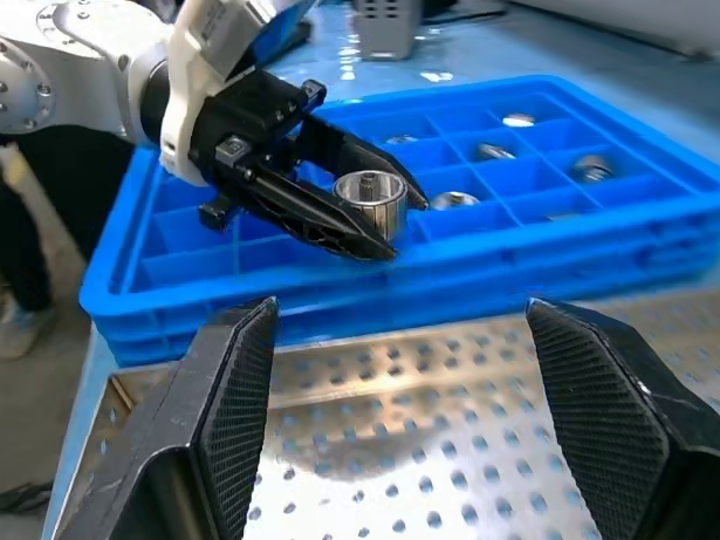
[INFO] further back: the point at column 584, row 272 or the point at column 354, row 237: The point at column 584, row 272
[INFO] the point at column 0, row 103 vs the point at column 232, row 472 nearer camera: The point at column 232, row 472
[INFO] nearer item, the point at column 540, row 218 vs the point at column 121, row 74: The point at column 121, row 74
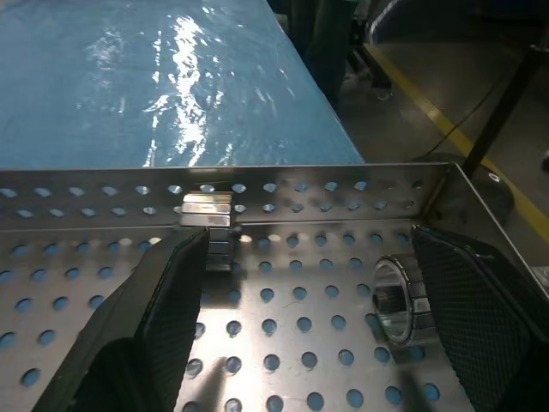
[INFO] further back: the point at column 152, row 302 or the point at column 254, row 359: The point at column 254, row 359
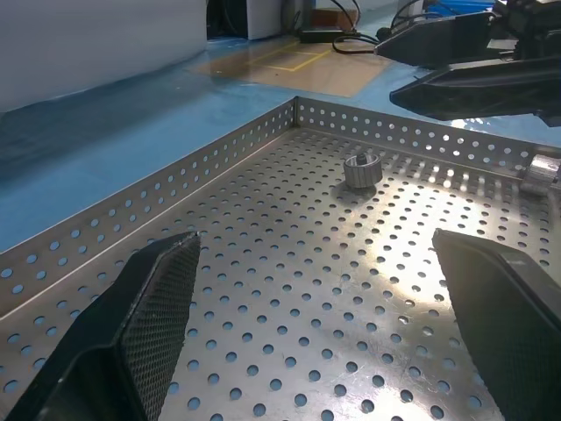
[INFO] further back: the point at column 459, row 101 or the point at column 104, row 233: The point at column 104, row 233
